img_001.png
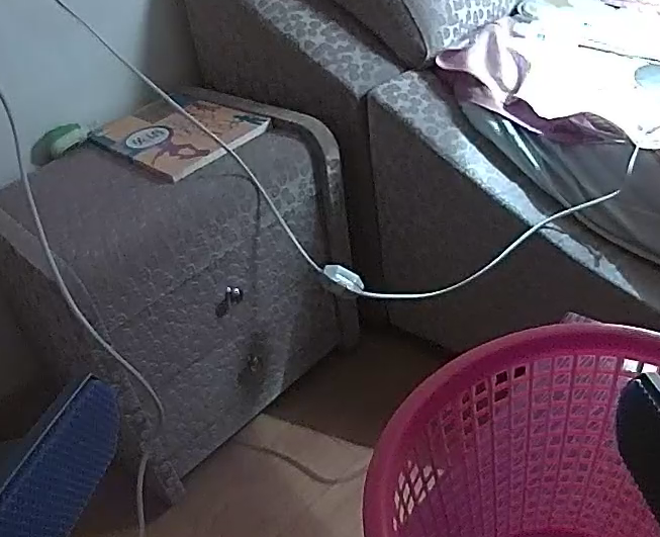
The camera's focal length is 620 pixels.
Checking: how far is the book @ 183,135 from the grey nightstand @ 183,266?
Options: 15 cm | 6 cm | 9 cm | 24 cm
24 cm

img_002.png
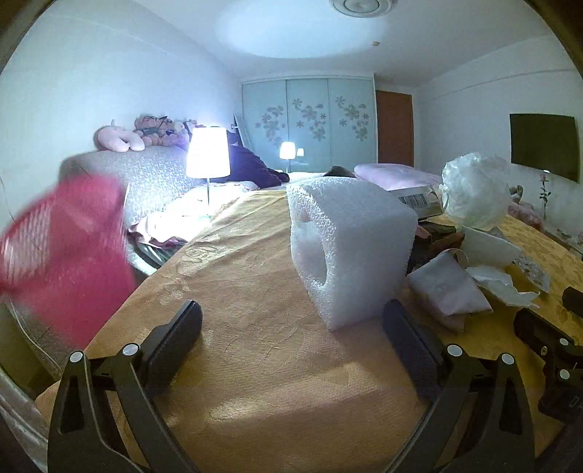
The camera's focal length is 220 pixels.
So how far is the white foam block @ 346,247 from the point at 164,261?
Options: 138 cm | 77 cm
77 cm

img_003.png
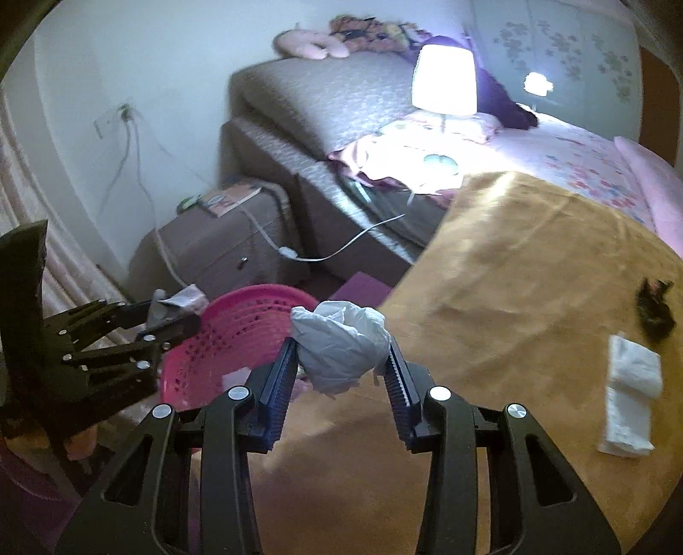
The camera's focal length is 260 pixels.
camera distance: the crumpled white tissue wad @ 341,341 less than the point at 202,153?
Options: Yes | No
Yes

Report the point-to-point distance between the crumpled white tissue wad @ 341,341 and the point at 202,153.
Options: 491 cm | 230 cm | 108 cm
108 cm

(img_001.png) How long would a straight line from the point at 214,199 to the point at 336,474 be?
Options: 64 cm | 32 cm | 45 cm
45 cm

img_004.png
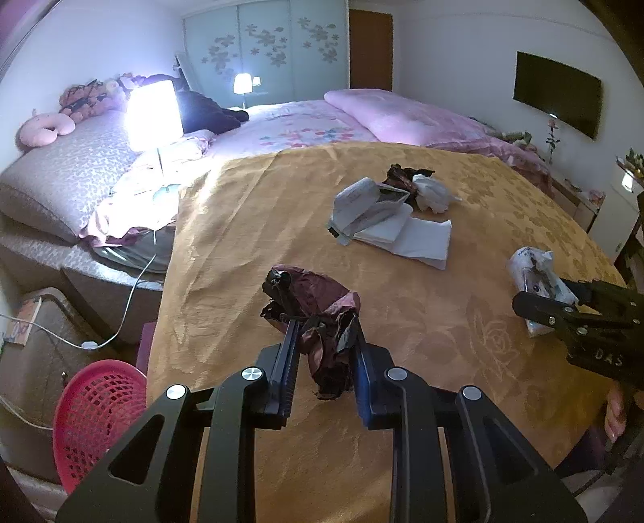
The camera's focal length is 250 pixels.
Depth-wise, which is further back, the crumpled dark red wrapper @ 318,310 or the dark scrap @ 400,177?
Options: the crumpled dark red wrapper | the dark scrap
the dark scrap

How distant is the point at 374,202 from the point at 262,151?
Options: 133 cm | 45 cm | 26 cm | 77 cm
77 cm

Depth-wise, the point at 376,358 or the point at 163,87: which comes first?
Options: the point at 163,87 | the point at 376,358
the point at 376,358

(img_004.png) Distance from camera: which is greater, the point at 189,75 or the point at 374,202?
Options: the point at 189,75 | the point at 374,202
the point at 189,75

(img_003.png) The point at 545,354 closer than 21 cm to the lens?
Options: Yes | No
Yes

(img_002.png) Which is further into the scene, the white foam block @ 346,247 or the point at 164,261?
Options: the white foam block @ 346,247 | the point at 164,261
the point at 164,261

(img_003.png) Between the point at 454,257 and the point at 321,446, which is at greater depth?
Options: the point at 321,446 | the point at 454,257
the point at 454,257

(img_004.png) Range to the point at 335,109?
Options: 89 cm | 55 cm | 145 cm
145 cm

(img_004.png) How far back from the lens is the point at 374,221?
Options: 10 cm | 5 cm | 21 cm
21 cm

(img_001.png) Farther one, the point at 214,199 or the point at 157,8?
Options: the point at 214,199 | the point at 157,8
the point at 157,8

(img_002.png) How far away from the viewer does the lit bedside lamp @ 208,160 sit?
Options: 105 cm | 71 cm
71 cm

